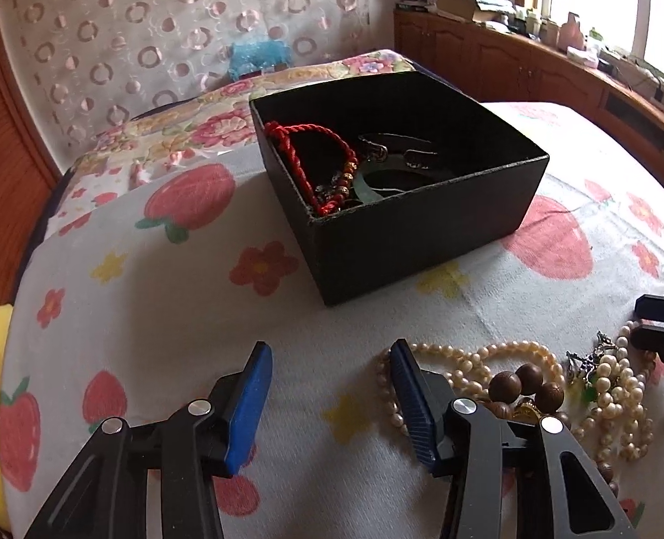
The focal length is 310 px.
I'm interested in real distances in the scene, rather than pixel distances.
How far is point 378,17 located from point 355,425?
90.35 inches

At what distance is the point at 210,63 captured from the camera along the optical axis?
1.462m

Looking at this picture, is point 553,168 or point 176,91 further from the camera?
point 176,91

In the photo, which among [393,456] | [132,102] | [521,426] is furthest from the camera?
[132,102]

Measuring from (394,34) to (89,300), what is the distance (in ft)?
7.735

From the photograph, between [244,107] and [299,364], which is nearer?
[299,364]

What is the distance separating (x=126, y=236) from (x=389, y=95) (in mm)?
217

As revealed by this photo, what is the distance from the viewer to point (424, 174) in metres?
0.183

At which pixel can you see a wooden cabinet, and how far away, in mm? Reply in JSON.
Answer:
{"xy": [531, 63], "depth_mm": 916}

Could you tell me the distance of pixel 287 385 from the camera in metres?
0.123

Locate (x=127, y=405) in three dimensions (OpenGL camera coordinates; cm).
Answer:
(-10.2, -6.8, -11.7)

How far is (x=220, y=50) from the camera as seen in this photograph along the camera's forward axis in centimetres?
142.8

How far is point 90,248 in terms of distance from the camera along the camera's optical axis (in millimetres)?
187

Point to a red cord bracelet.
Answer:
(312, 152)

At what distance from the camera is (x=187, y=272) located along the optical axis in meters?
0.163

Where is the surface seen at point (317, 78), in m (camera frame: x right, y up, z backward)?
(-0.056, 0.762, -1.054)

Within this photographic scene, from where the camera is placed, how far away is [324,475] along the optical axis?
99 mm

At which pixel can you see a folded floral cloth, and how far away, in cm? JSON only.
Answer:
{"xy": [212, 122], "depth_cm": 91.2}

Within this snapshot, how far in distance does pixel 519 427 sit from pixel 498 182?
9.9 centimetres

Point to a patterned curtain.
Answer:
(182, 18)

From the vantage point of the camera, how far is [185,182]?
218 mm

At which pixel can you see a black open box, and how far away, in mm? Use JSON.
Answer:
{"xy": [427, 227], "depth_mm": 122}
